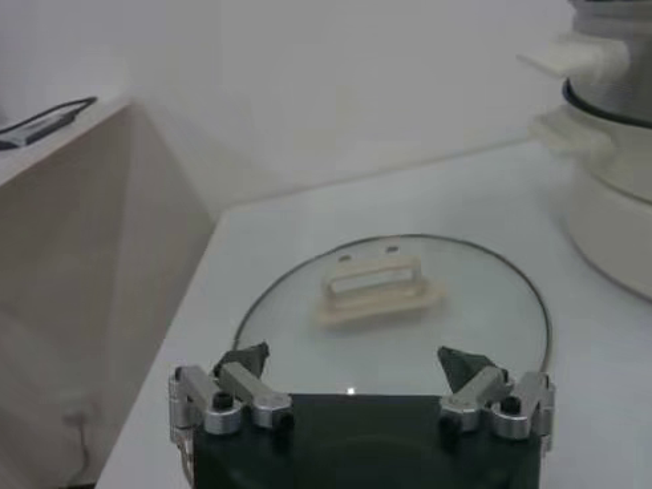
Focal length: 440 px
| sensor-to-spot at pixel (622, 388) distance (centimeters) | 28.9 |
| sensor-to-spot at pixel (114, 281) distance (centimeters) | 79.3 |
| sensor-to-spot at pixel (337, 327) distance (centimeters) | 40.4 |
